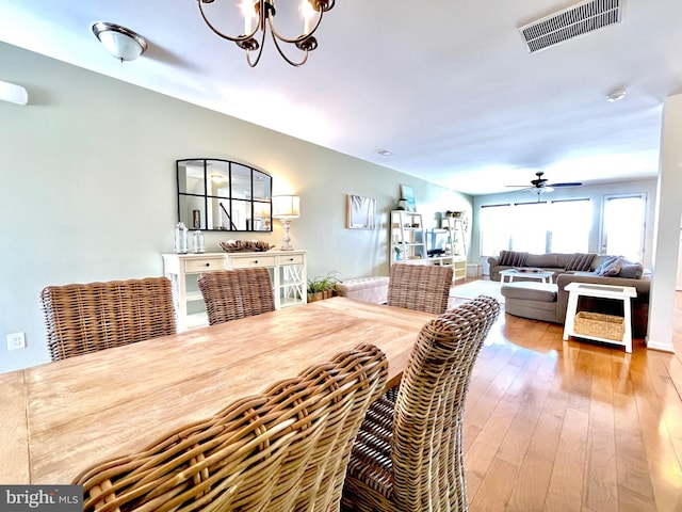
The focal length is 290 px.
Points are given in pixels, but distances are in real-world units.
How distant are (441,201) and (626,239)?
4135 mm

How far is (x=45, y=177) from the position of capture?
7.22 feet

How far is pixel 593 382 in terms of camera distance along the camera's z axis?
2.31 metres

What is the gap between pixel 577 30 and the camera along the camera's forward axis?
180cm

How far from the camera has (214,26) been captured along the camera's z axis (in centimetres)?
179

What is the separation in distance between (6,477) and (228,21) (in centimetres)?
218

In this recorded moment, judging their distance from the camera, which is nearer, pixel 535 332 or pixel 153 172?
pixel 153 172

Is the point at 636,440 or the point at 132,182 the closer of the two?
the point at 636,440

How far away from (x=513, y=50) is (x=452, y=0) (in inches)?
28.1

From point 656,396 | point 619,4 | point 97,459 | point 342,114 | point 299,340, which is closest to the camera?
point 97,459

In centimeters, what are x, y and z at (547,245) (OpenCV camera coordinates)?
(538, -26, 769)

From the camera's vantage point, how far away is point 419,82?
243cm

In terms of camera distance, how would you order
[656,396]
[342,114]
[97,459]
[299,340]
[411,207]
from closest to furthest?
[97,459] → [299,340] → [656,396] → [342,114] → [411,207]

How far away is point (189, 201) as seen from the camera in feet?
9.70

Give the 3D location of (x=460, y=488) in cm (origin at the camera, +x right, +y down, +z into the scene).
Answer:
(45, 87, 110)

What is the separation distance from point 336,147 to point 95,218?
3.02m

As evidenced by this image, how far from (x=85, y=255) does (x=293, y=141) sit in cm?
258

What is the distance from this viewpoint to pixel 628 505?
128cm

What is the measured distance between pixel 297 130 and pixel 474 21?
2.28 m

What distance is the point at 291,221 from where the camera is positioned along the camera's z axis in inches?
154

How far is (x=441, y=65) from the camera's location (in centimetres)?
219

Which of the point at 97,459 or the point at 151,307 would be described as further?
the point at 151,307

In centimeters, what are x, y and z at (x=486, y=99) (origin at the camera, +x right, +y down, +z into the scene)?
(134, -144, 272)
